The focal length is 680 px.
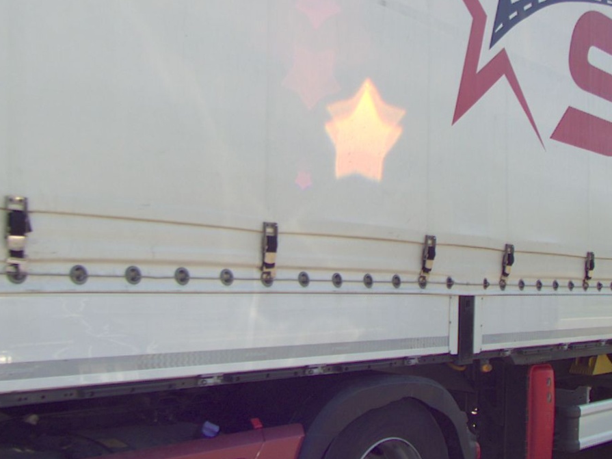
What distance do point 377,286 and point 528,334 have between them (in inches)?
50.1

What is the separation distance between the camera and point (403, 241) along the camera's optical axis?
3.28 meters

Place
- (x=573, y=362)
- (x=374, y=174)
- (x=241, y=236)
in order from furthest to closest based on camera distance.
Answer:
(x=573, y=362) > (x=374, y=174) > (x=241, y=236)

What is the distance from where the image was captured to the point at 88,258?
2301 millimetres

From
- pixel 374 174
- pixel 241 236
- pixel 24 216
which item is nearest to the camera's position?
pixel 24 216

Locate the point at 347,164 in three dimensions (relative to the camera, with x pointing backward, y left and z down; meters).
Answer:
(-3.02, -0.18, -0.27)

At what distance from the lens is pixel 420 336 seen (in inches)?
126

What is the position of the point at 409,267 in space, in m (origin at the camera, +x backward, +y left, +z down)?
(-3.31, -0.50, 0.18)

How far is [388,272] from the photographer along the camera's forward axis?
3.23 meters

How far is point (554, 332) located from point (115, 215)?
2.90m

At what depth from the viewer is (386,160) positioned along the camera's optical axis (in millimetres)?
3200

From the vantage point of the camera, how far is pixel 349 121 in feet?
9.90

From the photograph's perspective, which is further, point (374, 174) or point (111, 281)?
point (374, 174)

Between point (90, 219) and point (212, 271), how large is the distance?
50 cm

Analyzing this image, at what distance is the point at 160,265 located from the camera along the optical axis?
2.39 meters

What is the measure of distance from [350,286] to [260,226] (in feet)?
1.93

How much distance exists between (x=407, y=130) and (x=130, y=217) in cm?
151

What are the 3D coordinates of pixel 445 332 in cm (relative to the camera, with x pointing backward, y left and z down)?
(-335, -69, 50)

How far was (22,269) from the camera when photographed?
6.87 feet

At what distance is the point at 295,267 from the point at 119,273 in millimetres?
826

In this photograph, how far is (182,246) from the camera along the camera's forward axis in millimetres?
2456

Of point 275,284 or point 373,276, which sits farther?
point 373,276
